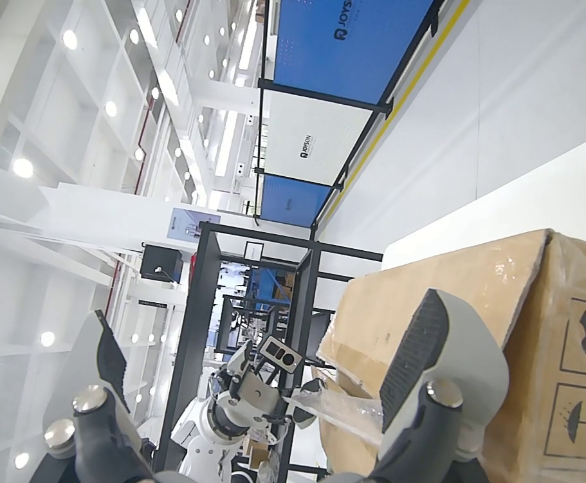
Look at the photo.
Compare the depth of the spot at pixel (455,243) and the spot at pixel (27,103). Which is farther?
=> the spot at pixel (27,103)
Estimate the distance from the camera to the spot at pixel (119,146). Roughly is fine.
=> 4.8 m
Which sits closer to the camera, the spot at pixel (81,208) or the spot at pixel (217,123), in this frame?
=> the spot at pixel (81,208)
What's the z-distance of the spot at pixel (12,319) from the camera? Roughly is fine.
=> 3.3 m
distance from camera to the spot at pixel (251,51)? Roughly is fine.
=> 5.8 m
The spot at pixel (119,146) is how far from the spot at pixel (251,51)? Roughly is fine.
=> 2.9 m
